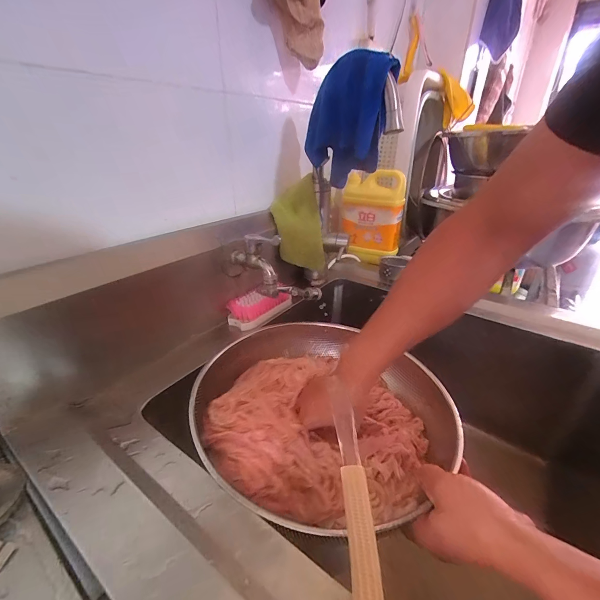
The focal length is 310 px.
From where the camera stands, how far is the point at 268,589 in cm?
22.0

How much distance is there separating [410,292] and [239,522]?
0.28 meters

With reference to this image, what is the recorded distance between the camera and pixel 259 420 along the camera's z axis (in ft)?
1.20

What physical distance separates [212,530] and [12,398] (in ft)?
0.80

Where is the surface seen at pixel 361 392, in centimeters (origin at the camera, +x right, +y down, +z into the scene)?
(7.7, 11.5, 38.4)

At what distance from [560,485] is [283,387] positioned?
0.53 meters

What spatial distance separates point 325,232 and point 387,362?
1.129ft

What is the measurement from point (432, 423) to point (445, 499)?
25.2 cm

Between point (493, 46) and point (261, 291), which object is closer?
point (261, 291)

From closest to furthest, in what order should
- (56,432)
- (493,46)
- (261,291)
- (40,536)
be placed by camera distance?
(40,536), (56,432), (261,291), (493,46)

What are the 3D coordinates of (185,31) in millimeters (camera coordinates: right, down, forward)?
(-141, -328, 377)

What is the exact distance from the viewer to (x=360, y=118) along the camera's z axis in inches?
17.78

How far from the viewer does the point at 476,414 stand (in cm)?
63.9

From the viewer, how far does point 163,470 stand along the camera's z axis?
29.9cm

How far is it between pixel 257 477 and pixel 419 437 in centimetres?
22.5

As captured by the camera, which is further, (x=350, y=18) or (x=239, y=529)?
(x=350, y=18)

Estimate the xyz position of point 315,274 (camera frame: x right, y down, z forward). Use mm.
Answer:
(32, -55, 659)

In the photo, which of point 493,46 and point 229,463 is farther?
point 493,46

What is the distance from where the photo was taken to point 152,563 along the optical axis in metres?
0.22

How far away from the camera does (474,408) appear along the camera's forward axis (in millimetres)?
642

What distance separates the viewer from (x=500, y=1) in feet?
3.07

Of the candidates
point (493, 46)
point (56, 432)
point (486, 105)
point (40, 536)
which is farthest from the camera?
point (486, 105)

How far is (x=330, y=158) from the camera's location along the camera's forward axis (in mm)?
556
